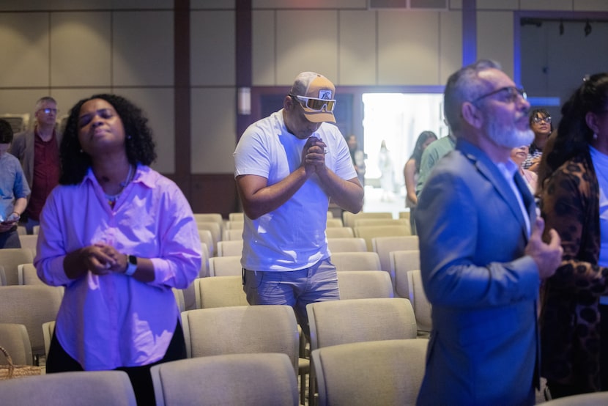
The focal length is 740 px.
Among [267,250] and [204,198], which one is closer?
[267,250]

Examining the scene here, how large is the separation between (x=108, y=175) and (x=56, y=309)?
1.63 metres

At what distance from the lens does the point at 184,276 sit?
2.53m

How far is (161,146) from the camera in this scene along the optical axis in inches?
486

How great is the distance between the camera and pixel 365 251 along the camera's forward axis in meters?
5.70

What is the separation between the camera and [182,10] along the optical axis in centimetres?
1222

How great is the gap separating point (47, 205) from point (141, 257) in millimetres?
383

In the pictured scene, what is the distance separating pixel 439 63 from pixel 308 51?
7.14 ft

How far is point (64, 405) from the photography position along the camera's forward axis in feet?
7.41

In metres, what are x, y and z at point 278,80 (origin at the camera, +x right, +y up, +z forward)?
(-0.42, 2.03, 12.20)

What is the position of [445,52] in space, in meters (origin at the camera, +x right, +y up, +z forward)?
(2.34, 2.49, 12.16)

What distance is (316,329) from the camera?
326 centimetres

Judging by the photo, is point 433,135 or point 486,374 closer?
point 486,374

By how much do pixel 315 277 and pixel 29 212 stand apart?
4370mm

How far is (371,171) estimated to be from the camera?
39.9ft

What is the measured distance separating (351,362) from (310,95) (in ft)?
4.00

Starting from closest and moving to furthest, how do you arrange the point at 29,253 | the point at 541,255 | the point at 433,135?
the point at 541,255, the point at 29,253, the point at 433,135

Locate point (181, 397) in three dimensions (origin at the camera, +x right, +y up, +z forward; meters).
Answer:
(-0.40, -0.63, 2.39)

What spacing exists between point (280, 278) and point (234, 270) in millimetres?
1386

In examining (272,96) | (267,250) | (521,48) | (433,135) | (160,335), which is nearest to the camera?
(160,335)

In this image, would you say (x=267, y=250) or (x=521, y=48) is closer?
(x=267, y=250)

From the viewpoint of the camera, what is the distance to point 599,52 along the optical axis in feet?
52.7

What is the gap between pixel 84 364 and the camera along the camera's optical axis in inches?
95.3
